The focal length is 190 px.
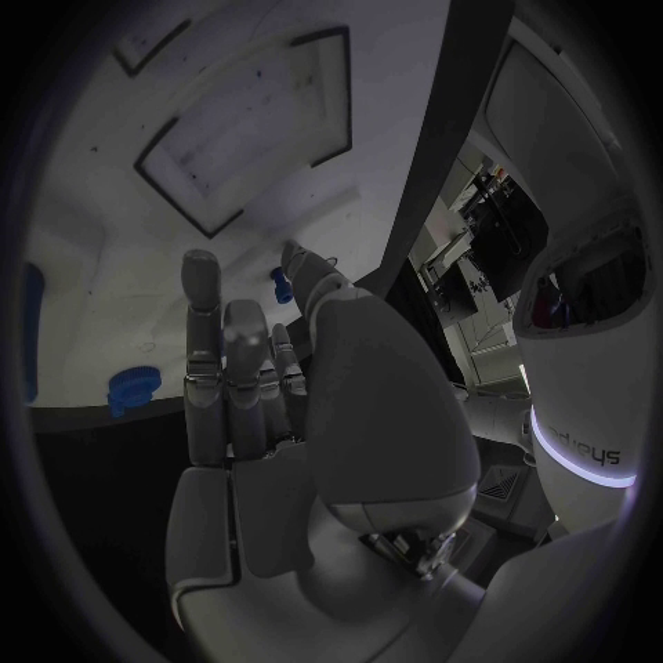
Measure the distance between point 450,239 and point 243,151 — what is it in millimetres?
1581

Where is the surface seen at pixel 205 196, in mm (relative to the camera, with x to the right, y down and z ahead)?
(-42, -37, 50)

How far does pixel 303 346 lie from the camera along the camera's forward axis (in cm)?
43.9

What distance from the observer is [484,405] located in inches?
14.85

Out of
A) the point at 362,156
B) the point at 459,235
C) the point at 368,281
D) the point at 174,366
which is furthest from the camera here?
the point at 459,235

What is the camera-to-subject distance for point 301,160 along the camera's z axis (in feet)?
0.20

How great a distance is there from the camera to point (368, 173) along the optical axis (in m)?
0.10

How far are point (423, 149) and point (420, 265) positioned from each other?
1411 millimetres

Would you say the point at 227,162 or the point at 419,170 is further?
the point at 419,170

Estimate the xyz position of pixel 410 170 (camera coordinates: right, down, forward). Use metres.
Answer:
(0.068, -0.104, 0.120)

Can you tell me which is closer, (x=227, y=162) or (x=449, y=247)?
(x=227, y=162)

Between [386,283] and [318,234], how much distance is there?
0.999ft

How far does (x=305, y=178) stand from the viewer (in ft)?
0.28

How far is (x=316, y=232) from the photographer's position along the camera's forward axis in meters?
0.12

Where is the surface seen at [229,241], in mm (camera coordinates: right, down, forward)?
(-56, -41, 93)

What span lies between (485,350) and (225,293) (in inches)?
165.85

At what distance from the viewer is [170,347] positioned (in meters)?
0.13

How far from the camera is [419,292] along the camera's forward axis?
4.252 feet

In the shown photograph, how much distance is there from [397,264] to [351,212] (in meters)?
0.23

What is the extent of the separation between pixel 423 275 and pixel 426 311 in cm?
23.6

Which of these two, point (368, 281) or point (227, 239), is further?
point (368, 281)

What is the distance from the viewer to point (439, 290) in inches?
54.37

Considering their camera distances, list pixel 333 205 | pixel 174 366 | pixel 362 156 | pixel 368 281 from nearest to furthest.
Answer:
pixel 362 156
pixel 333 205
pixel 174 366
pixel 368 281
